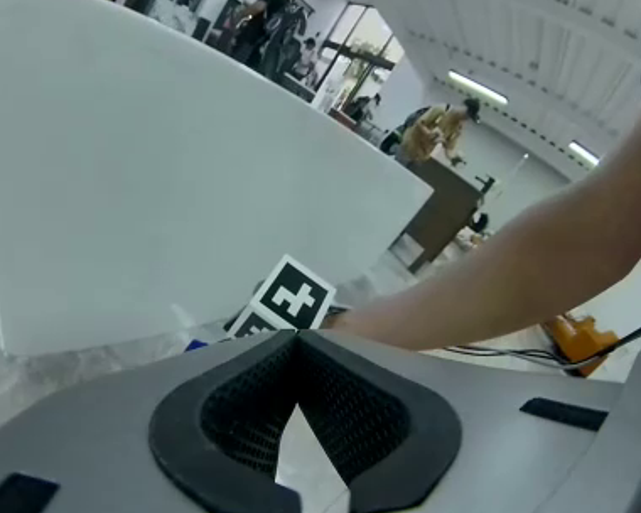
Could you estimate how far the tub wall at (x=134, y=166) is from the camera?
[1] 5in [2] 9in [3] 14in

2

Guess how far the surface at (x=203, y=83) is from the lens.
[1] 15in [2] 8in

2

Between the surface at (x=410, y=26) and the surface at (x=140, y=93), which is nearer the lens?
[1] the surface at (x=410, y=26) [2] the surface at (x=140, y=93)

2

